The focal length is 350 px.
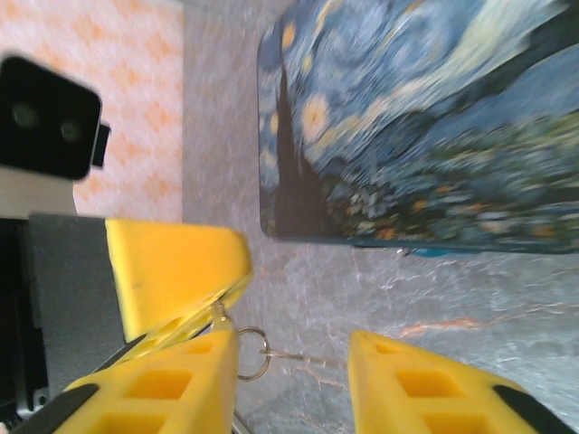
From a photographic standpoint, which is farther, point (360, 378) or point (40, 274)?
point (40, 274)

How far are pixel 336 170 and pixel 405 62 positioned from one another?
5.2 centimetres

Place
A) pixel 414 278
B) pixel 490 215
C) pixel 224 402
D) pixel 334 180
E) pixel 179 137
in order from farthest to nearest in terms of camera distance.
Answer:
pixel 179 137
pixel 414 278
pixel 334 180
pixel 490 215
pixel 224 402

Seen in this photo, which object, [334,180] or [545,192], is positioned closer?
[545,192]

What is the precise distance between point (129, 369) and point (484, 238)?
9.5 centimetres

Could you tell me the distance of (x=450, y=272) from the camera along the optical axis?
0.628ft

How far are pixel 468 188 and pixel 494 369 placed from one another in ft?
0.388

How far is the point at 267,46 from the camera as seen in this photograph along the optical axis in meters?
0.212

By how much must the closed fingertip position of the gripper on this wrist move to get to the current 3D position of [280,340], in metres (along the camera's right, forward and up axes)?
(-0.013, 0.257, -0.090)

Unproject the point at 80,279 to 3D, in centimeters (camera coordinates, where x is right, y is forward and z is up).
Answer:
(-6.1, 10.1, -1.9)

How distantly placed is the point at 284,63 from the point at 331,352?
0.214 meters

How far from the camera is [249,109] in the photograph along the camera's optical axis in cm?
41.1

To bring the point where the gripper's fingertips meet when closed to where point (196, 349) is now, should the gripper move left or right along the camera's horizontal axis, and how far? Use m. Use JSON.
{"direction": "left", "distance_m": 0.022}

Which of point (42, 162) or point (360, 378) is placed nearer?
point (360, 378)

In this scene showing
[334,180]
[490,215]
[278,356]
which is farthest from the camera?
[278,356]

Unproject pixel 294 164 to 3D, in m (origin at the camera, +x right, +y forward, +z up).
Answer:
(0.001, 0.187, 0.026)

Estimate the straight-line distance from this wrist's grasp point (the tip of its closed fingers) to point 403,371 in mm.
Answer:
32

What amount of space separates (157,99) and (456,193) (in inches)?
28.37

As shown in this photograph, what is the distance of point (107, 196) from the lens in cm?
66.2

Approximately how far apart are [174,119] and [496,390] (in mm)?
756

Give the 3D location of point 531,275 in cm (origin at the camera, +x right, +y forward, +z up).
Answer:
(10.7, 15.8, -2.8)

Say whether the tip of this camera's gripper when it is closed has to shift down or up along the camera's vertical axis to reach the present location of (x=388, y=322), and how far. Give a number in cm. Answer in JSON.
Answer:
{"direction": "down", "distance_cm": 3.5}

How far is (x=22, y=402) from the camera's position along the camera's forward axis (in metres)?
0.110

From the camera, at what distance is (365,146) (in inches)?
5.57

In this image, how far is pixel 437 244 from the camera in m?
0.114

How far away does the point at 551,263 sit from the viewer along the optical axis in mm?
151

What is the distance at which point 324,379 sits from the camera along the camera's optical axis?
0.289 meters
